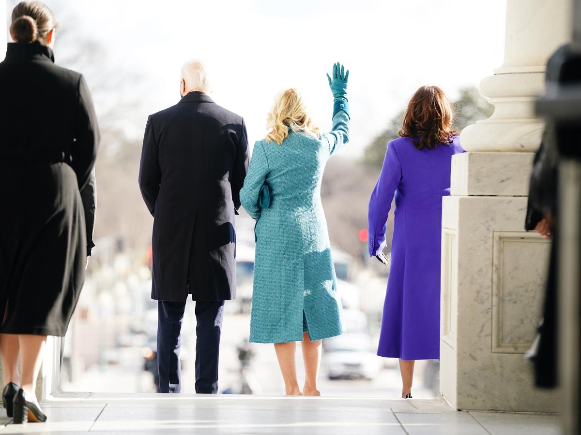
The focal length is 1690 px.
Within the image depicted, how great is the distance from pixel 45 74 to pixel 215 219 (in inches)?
96.0

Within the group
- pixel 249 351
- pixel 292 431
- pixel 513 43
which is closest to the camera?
pixel 292 431

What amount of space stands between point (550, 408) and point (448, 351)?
701 mm

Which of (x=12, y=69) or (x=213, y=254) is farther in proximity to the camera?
(x=213, y=254)

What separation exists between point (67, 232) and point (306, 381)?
2666mm

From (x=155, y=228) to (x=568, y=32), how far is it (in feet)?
8.38

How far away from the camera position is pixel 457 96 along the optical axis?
2505 inches

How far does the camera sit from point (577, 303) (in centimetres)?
242

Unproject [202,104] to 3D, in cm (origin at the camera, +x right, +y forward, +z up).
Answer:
(-48, 927, 62)

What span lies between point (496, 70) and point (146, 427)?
9.33 ft

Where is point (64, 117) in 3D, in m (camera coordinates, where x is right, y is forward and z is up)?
(-0.93, 6.92, 0.41)

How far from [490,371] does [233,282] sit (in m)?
2.06

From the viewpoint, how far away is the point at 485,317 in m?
7.85

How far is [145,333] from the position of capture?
68.1 meters

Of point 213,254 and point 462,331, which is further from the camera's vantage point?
point 213,254

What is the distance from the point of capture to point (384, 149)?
70835 mm

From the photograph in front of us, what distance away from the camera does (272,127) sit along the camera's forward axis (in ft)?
29.6

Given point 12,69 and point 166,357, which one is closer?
point 12,69

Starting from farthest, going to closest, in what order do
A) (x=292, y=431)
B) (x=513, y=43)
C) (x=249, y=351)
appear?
(x=249, y=351)
(x=513, y=43)
(x=292, y=431)

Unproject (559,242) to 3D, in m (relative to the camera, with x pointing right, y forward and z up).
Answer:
(0.40, 2.53, -0.04)

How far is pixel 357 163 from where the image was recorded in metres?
73.9

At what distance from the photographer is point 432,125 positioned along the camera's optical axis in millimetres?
9301

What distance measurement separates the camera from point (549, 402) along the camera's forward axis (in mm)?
7776
